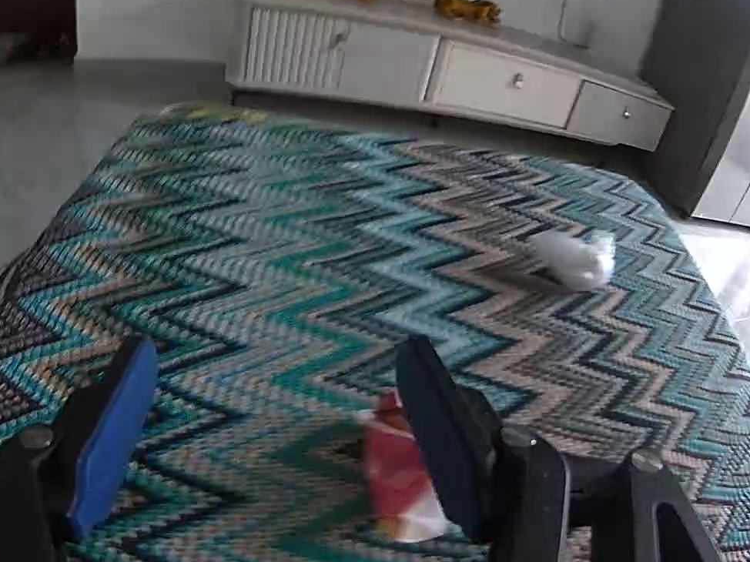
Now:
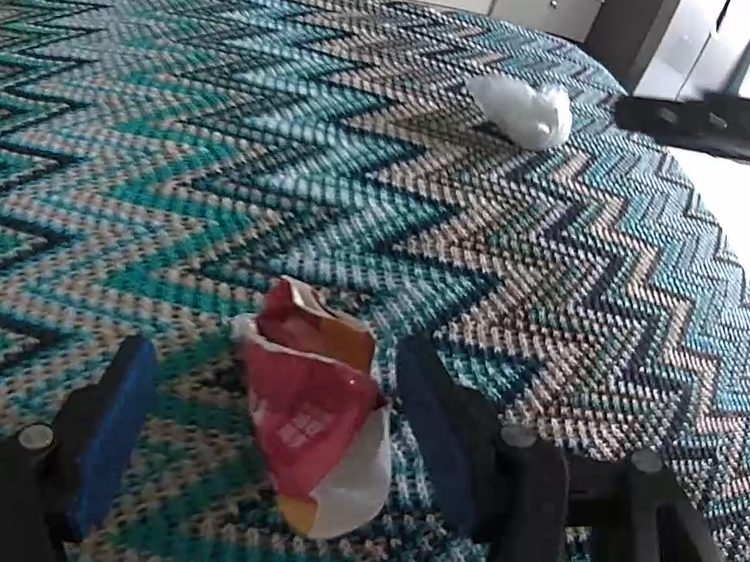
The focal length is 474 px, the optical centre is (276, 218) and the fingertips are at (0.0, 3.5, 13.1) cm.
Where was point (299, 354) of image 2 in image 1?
[405, 436]
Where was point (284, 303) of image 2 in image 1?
[392, 405]
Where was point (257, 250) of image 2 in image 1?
[375, 367]
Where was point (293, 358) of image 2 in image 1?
[402, 437]
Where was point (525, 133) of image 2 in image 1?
[573, 279]
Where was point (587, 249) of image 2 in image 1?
[611, 372]
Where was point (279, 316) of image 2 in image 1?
[388, 412]
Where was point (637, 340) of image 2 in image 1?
[640, 442]
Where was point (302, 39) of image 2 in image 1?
[406, 192]
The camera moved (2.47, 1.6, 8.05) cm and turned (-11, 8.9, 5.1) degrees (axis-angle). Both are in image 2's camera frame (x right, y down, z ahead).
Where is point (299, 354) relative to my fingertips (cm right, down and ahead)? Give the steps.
In image 1: (405, 436)
Lens distortion: too large to triangulate
Estimated depth: about 11.3 cm
Right of the camera: about 0.6 cm
Down from the camera: about 3.4 cm
Offset = (right, down, depth) - fingertips = (0.6, 3.4, 11.3) - (0.0, 3.5, 13.1) = (0.6, -0.1, -1.8) cm
Would closing now pinch that exact spot? yes
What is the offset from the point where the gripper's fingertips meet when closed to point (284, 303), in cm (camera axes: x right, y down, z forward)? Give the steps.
In image 1: (392, 405)
Lens distortion: too large to triangulate
Estimated depth: about 13.0 cm
Right of the camera = (x - centre x) * depth / focal length = (284 - 276) * 13.0 / 474 = 0.2 cm
Down from the camera = (y - centre y) * depth / focal length = (303 - 218) * 13.0 / 474 = 2.3 cm
Offset = (right, down, depth) - fingertips = (0.2, 2.3, 13.0) - (0.0, 3.5, 13.1) = (0.2, -1.2, -0.1) cm
Would closing now pinch that exact spot? maybe
